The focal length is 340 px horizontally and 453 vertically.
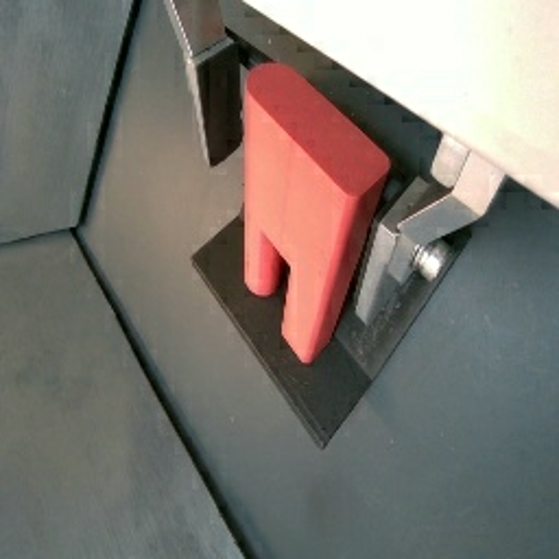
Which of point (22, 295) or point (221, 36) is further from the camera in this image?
point (22, 295)

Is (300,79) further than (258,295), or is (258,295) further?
(258,295)

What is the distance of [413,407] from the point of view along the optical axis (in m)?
0.187

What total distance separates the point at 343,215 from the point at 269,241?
0.067 meters

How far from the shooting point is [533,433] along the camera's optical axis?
0.158 meters

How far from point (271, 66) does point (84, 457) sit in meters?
0.277

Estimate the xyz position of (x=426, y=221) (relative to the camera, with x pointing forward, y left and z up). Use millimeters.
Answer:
(102, -46, 13)

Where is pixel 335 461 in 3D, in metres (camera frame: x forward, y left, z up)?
(0.216, -0.040, -0.087)

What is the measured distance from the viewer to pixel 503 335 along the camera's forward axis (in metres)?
0.161

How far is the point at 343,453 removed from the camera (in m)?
0.212

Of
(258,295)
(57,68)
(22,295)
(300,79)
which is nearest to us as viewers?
(300,79)

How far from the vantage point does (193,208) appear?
0.269m

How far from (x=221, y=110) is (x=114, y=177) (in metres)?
0.219

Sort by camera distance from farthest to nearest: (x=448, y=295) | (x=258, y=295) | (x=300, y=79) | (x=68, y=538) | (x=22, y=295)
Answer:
(x=22, y=295)
(x=68, y=538)
(x=258, y=295)
(x=448, y=295)
(x=300, y=79)

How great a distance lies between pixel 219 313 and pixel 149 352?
3.75 inches

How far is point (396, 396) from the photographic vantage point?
0.192 meters

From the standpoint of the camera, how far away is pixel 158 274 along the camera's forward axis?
0.981ft

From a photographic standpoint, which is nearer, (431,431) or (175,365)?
(431,431)

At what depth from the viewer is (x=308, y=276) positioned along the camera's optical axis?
149 mm

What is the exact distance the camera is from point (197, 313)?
27.5cm

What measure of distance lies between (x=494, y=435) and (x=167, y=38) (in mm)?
300

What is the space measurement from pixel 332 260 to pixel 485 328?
0.296ft

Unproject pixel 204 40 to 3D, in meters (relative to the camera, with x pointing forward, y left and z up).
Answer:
(0.135, 0.028, 0.072)
